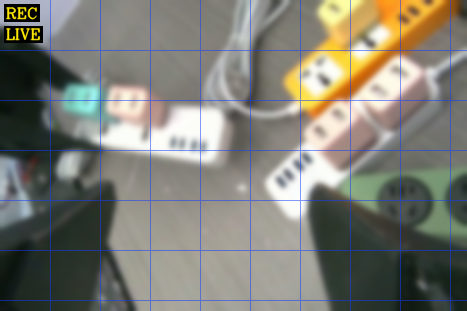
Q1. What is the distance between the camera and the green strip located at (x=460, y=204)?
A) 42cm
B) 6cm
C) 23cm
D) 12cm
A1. C

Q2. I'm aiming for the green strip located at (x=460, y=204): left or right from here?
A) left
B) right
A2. B

